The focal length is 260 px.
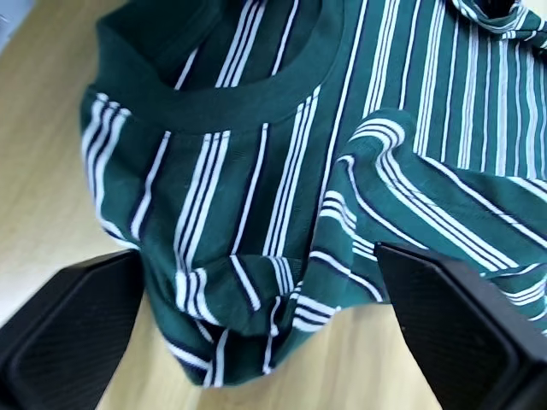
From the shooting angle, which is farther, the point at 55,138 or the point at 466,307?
the point at 55,138

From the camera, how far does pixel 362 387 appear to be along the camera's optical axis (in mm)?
144

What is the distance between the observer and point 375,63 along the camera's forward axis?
16.6 cm

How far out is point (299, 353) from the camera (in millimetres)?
131

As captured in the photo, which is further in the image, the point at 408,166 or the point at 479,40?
the point at 479,40

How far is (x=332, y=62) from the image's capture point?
0.15 m

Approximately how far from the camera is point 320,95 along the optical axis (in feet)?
0.48

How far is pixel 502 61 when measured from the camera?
219 mm

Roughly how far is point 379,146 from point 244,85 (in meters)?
0.08

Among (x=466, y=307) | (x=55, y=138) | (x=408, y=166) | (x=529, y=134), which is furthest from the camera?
(x=529, y=134)

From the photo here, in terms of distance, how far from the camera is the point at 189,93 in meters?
0.12

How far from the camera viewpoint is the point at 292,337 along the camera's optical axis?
10.5 cm

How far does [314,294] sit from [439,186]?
0.11 meters

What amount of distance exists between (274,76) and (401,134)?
8.0 cm

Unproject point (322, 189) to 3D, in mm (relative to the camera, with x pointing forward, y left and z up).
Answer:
(133, -26, 17)

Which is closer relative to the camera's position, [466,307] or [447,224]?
[466,307]

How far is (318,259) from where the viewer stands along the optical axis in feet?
0.36

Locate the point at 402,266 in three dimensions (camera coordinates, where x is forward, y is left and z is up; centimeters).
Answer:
(8.1, -4.1, -1.4)

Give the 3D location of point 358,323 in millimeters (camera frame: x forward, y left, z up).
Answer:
(146, -49, -57)

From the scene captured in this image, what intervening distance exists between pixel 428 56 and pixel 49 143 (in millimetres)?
238

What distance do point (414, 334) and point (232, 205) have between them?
8.3 cm

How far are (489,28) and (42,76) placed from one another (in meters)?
0.32

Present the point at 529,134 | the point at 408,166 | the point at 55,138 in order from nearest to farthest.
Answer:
1. the point at 55,138
2. the point at 408,166
3. the point at 529,134
